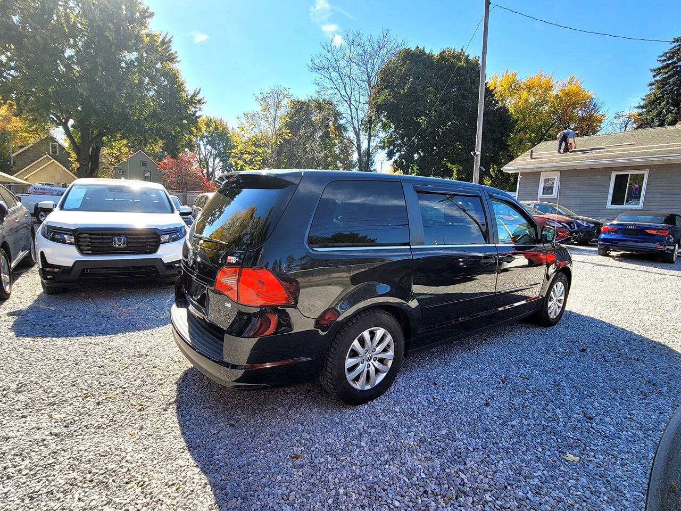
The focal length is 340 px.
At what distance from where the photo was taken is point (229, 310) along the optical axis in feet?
7.15

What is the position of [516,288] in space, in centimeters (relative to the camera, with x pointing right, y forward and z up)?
(193, 366, -36)

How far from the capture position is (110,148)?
32062mm

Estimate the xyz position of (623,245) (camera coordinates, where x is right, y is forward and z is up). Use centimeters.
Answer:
(783, 926, 27)

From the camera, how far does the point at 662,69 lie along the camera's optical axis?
28219 mm

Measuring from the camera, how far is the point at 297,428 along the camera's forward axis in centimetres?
230

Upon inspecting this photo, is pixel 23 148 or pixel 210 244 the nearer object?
pixel 210 244

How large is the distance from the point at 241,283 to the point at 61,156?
182 feet

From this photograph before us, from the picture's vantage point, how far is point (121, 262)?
14.7 ft

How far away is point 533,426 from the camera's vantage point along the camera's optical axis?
7.92 feet

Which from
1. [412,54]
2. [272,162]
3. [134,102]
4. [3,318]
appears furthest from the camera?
[412,54]

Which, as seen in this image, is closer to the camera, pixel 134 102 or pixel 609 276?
pixel 609 276

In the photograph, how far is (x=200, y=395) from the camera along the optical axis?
2.63 m

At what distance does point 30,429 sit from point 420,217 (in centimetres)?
311

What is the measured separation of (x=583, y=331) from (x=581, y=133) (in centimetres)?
3727

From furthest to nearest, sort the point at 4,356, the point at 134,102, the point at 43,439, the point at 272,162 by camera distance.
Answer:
1. the point at 134,102
2. the point at 272,162
3. the point at 4,356
4. the point at 43,439

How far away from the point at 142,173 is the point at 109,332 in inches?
2005

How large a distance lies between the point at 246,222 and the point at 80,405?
71.0 inches

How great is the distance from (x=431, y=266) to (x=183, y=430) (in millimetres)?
2180

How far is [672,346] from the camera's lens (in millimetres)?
3922

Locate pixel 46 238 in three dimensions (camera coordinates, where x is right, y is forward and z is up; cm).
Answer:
(-384, 438, 23)

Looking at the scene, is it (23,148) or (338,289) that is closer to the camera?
(338,289)

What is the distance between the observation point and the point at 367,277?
95.3 inches
